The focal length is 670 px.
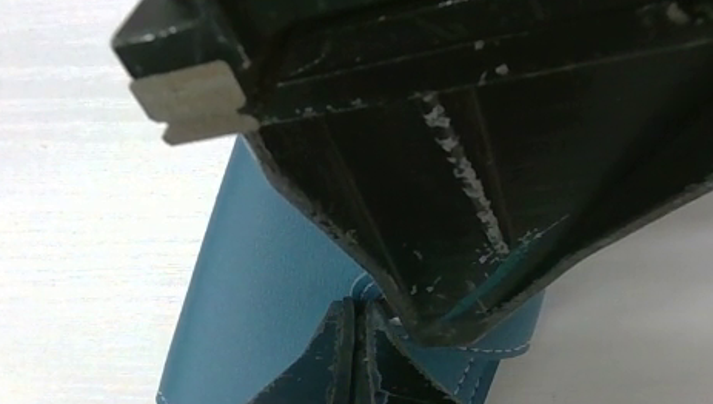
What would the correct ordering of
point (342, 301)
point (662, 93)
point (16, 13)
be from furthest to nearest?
point (16, 13), point (342, 301), point (662, 93)

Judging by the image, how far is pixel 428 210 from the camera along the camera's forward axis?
104 mm

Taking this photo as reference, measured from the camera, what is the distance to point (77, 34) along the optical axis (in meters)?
0.165

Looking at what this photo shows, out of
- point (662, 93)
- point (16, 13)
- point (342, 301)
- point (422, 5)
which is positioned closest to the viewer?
point (422, 5)

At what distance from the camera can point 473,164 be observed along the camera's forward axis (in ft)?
0.295

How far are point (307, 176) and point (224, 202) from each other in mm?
72

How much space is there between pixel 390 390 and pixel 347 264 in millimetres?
58

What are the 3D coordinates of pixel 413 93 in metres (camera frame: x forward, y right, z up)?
(0.069, 0.006, 0.011)

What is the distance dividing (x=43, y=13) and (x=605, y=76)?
13.8 centimetres

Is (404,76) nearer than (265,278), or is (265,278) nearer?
(404,76)

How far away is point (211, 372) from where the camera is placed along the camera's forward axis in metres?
0.154

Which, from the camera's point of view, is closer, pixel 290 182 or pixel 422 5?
pixel 422 5

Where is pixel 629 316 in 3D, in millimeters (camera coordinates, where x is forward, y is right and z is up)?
(168, 70, -29)

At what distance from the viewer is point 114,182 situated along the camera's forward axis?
170mm

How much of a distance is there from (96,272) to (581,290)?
0.126 meters

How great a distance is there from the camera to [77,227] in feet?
0.565

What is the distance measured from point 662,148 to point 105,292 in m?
0.141

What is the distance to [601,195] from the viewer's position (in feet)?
0.318

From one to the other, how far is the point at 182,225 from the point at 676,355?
0.432ft

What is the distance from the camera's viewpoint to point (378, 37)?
0.064 meters

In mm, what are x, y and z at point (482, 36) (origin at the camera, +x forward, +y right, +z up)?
(63, 12, 15)

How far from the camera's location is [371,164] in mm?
97
